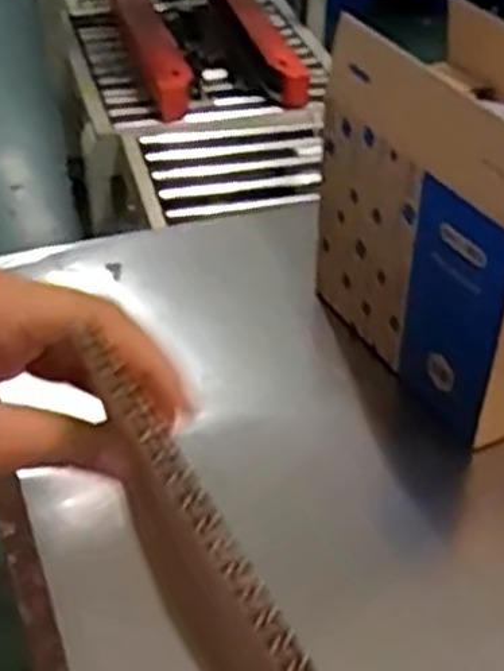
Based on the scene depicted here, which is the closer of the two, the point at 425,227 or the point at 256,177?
the point at 425,227

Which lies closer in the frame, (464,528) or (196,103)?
(464,528)

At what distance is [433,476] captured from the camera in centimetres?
130.2

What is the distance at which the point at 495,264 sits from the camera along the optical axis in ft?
3.522

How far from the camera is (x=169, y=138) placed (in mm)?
2545

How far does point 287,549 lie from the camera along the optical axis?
1.289 metres

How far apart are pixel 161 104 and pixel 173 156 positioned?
7.15 inches

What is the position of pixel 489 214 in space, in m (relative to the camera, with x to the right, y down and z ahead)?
(0.267, -0.135, 1.050)

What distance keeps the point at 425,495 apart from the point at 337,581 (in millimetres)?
175

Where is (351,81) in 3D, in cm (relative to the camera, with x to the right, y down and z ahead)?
(13.4, -34.0, 128.3)

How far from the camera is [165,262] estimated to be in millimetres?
1616

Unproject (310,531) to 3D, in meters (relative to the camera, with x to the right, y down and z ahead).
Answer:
(0.083, 0.278, 1.302)

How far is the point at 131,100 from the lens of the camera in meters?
2.633

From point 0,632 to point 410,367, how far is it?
1.213 meters

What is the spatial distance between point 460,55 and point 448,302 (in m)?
0.396

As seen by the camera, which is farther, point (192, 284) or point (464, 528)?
point (192, 284)

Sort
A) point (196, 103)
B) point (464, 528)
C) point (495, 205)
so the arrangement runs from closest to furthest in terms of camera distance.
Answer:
1. point (495, 205)
2. point (464, 528)
3. point (196, 103)

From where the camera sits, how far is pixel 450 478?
4.224 ft

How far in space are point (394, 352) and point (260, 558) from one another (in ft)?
1.144

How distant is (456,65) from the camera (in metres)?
1.353

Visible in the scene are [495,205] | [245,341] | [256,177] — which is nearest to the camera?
[495,205]

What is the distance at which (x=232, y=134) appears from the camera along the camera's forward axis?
254.5 centimetres

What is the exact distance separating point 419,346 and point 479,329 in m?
0.130
